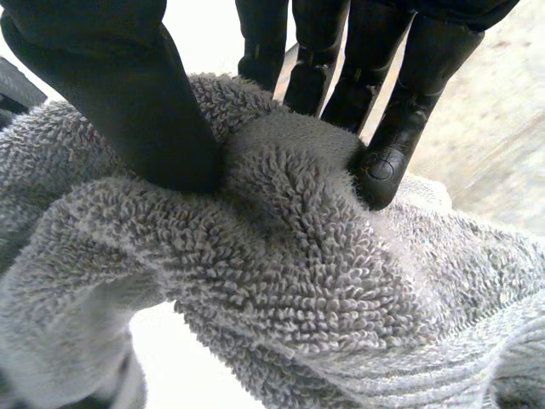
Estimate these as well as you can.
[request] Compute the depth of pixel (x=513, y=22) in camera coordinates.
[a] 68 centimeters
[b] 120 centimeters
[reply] a
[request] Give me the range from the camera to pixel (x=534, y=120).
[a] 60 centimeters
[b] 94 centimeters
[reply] a
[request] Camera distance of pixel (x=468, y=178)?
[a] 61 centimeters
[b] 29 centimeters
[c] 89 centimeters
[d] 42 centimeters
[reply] a
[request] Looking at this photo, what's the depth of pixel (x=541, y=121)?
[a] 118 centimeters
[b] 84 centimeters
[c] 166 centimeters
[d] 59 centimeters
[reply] d
